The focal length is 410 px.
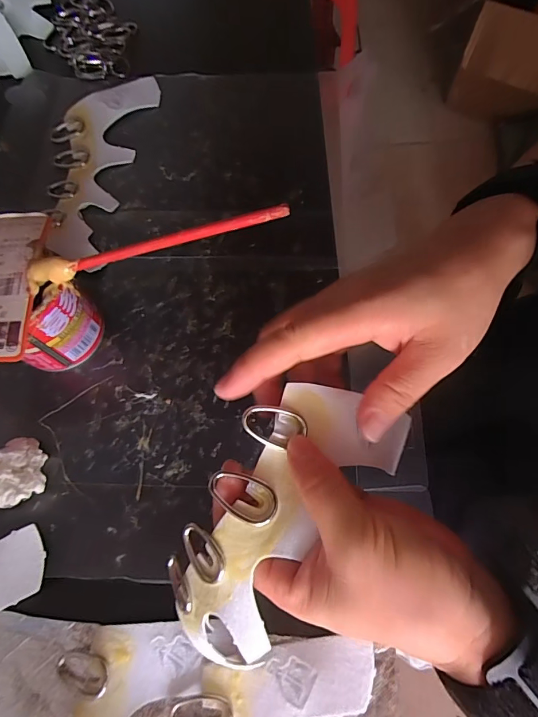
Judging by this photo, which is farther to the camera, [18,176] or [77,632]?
[18,176]

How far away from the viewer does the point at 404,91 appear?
4.733 ft

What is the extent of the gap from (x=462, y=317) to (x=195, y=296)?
0.197 m

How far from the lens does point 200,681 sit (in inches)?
8.92

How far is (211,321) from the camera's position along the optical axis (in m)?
0.306

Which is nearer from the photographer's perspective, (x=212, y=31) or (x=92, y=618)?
(x=92, y=618)

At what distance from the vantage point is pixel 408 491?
0.252 m

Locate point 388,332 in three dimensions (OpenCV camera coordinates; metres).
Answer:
(0.053, -0.012, 0.182)

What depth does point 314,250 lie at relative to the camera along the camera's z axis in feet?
1.069

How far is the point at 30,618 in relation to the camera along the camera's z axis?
24.3cm

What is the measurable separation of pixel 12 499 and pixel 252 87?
15.62 inches

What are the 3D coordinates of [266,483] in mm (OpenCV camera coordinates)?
(-1, 59, 195)

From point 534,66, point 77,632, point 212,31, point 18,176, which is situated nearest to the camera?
point 77,632

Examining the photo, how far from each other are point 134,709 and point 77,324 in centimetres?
22.5

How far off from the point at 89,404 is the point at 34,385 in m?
0.046

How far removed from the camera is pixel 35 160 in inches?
14.39

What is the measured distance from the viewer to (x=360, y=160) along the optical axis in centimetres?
137.0

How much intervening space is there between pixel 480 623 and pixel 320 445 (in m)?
0.094

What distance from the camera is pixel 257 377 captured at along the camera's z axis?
186 millimetres

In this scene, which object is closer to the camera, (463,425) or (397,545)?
(397,545)

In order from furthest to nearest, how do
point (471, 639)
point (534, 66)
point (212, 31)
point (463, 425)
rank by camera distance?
point (534, 66) → point (212, 31) → point (463, 425) → point (471, 639)

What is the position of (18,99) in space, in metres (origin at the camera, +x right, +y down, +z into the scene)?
(-0.237, -0.245, 0.387)

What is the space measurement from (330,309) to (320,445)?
0.069m
